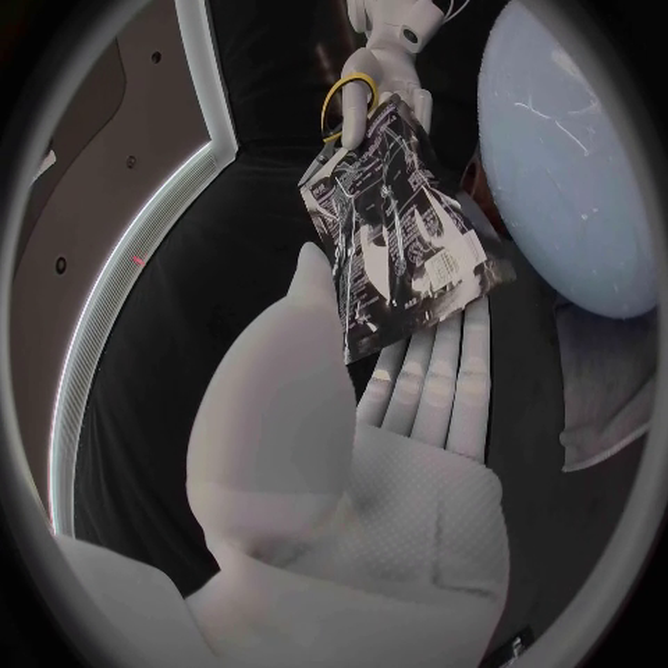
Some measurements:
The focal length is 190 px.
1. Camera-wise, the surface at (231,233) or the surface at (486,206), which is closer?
The surface at (486,206).
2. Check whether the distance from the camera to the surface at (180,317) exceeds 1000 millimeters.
No.
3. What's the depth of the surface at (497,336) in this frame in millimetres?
Approx. 247 millimeters.
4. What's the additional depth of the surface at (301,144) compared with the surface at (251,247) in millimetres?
Approx. 202 millimeters.
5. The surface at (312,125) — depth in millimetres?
Approx. 876 millimeters.
